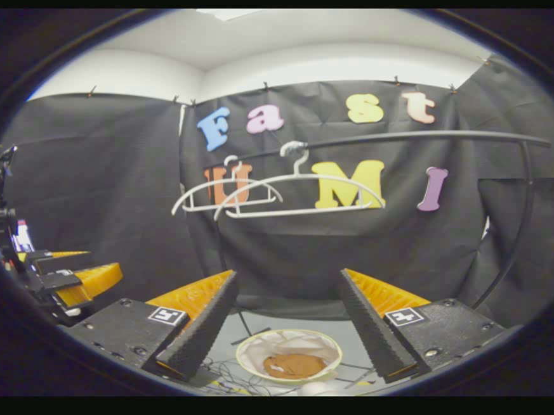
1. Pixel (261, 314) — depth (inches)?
43.4 in
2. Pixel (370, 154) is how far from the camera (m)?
0.799 m
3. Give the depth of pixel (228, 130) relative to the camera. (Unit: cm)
100.4 cm
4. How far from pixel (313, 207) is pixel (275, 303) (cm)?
73.7 cm
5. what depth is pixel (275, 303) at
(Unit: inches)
43.0 in
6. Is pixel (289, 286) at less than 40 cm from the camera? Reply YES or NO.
NO
